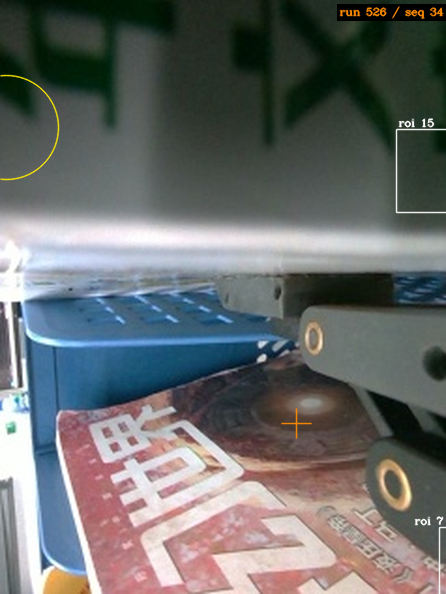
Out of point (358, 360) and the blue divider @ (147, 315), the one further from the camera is the blue divider @ (147, 315).
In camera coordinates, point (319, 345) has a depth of 0.069m.
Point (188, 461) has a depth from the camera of 0.154m.
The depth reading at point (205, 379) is 0.232m.
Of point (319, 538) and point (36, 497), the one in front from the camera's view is point (319, 538).
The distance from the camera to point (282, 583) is 0.098m.
